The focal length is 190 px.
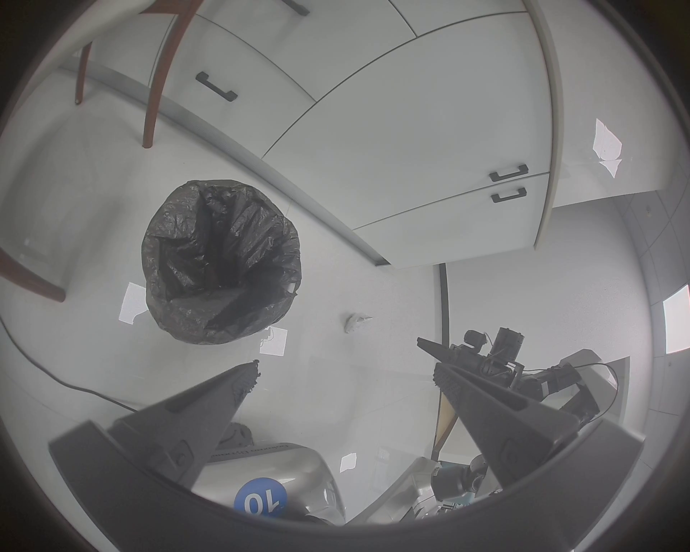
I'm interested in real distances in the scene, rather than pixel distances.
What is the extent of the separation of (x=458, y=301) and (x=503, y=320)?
0.617 m

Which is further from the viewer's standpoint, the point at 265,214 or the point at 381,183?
the point at 381,183

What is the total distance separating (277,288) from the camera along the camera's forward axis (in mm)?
286

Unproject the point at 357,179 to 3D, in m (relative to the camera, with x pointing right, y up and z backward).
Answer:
(0.035, 0.262, -0.465)

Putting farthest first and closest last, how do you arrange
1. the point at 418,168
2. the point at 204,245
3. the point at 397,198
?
the point at 397,198 > the point at 418,168 > the point at 204,245

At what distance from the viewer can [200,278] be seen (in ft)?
0.816

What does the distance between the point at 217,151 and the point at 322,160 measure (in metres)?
0.331

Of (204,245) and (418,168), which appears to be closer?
(204,245)

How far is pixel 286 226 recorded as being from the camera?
0.993 feet

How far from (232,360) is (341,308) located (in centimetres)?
45.3

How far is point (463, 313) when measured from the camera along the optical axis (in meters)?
2.076

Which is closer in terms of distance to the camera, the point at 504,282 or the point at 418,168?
the point at 418,168

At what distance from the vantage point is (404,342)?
1.189m

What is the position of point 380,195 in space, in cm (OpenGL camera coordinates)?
(10.4, 23.6, -50.8)

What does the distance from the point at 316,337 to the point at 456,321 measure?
213.7 cm

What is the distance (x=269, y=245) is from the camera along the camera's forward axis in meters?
0.310

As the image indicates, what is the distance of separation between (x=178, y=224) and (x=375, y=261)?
926 mm

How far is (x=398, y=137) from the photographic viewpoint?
1.096 feet

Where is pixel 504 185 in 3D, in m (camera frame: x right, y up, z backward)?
(0.425, 0.245, -0.369)

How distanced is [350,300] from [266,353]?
0.427m

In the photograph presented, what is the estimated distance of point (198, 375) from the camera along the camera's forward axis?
328 millimetres

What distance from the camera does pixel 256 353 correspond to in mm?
455

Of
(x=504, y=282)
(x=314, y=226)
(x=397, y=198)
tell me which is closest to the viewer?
(x=397, y=198)
